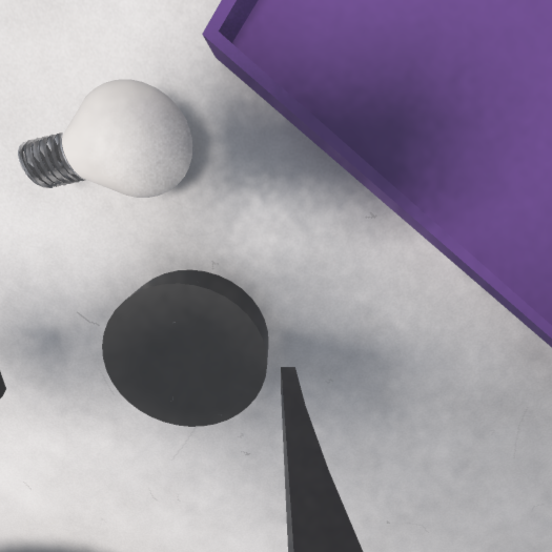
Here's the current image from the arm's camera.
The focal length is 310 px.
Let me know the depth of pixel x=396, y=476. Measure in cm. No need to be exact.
Estimated at 13 centimetres.

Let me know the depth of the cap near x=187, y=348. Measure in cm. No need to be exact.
Roughly 10 centimetres.

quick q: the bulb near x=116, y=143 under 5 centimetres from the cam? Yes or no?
No

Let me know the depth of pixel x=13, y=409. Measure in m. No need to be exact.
Pixel x=13, y=409 sits about 0.12 metres away.

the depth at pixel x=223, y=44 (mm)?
About 70 millimetres.

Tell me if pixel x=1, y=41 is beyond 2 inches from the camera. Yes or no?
Yes

